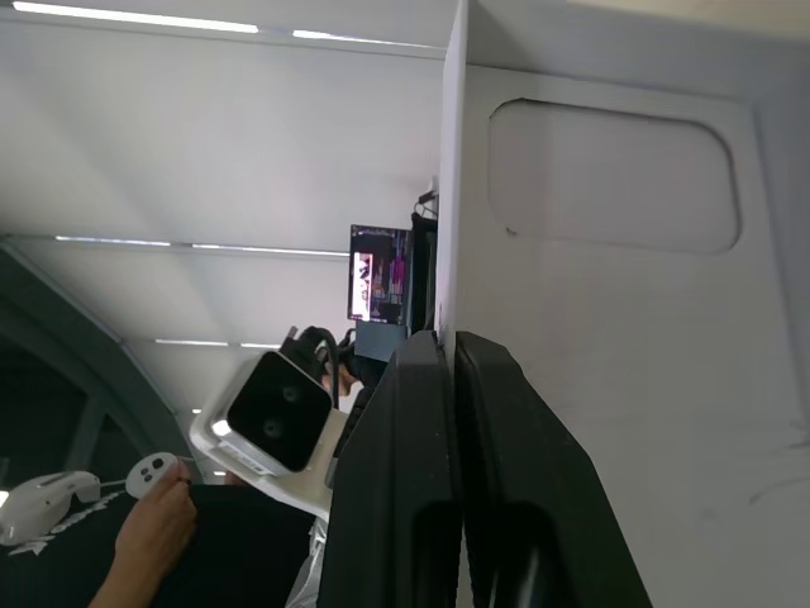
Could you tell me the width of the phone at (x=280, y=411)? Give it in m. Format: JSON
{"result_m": 0.039}
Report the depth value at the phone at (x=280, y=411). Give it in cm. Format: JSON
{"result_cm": 21.2}
